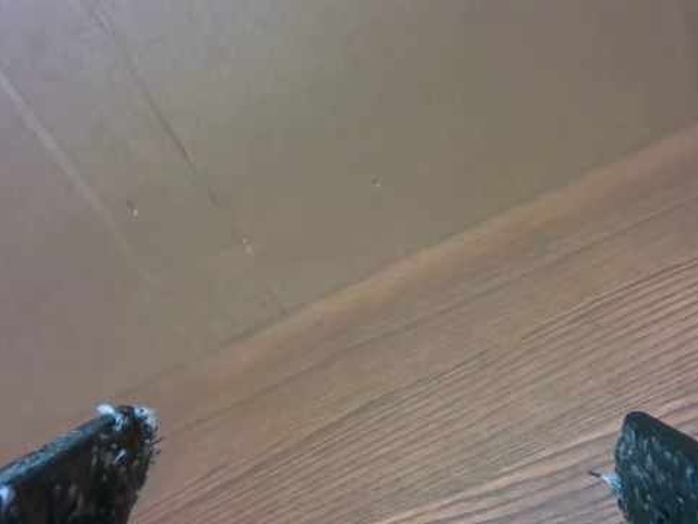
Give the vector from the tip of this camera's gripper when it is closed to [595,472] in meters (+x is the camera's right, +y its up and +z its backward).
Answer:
(0.132, -0.086, -0.162)

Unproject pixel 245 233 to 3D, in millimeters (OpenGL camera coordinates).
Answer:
(-135, 38, -635)

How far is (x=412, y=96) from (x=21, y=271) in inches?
22.06

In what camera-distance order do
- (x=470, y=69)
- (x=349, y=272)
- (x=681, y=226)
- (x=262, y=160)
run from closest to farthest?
(x=681, y=226), (x=470, y=69), (x=262, y=160), (x=349, y=272)

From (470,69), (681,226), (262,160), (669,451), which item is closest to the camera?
(669,451)

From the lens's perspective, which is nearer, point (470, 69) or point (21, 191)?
point (470, 69)

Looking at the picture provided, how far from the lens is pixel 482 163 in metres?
0.59

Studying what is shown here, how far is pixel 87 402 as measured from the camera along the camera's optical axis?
0.74 m

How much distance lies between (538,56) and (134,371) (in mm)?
696

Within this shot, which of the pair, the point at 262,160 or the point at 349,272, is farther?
the point at 349,272

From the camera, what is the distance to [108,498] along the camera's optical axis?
3.24 inches

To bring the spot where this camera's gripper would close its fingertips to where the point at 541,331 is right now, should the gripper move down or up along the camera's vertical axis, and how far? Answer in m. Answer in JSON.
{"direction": "down", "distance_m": 0.023}

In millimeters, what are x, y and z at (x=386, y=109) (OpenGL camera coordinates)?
(46, 184, -568)

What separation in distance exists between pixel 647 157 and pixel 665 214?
14.9 centimetres

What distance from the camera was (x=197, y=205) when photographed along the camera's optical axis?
62.3 cm

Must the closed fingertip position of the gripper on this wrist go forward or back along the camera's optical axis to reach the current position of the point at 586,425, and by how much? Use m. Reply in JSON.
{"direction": "forward", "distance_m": 0.189}

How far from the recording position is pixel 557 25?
526mm

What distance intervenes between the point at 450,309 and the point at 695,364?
228 millimetres

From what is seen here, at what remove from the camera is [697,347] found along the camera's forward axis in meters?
0.29

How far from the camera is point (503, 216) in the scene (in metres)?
0.59

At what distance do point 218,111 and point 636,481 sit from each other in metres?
0.58

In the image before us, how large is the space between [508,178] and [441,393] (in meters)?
0.34

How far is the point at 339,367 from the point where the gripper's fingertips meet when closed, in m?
0.40

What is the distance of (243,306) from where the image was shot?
675mm

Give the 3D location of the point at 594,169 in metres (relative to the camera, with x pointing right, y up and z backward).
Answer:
(0.316, 0.119, -0.580)

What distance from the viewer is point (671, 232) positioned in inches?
15.68

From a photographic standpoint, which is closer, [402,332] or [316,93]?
[402,332]
